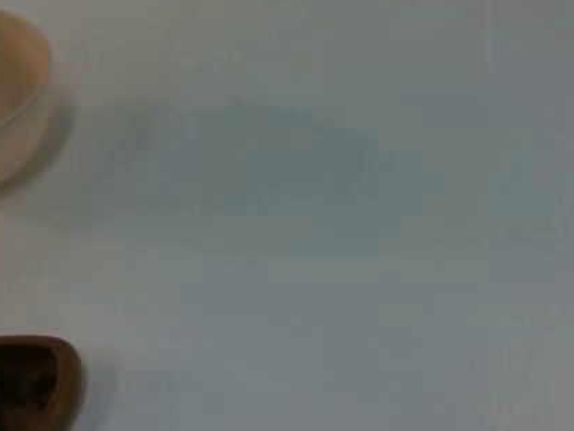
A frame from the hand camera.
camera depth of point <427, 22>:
0.691 m.
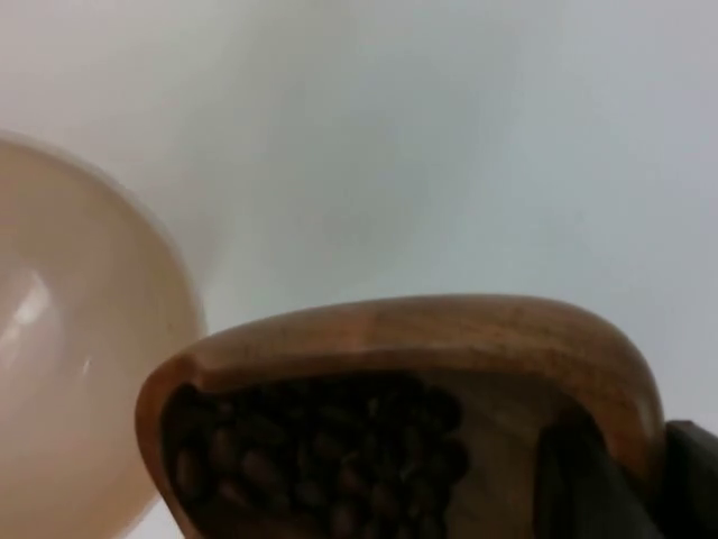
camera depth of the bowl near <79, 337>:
0.321 m.
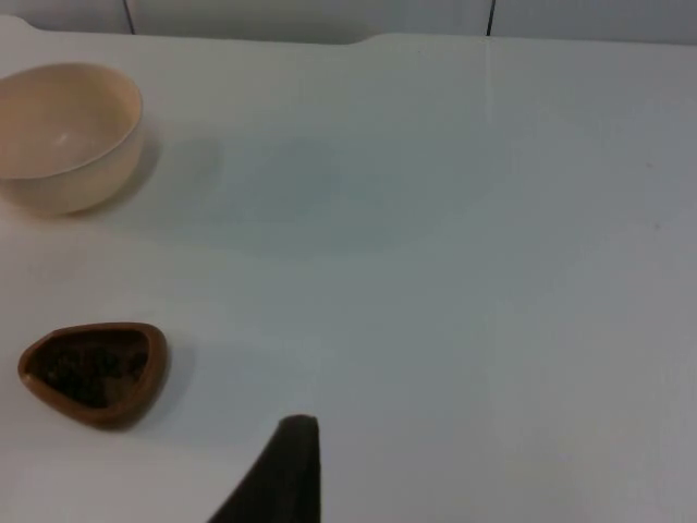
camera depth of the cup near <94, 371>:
0.444 m.
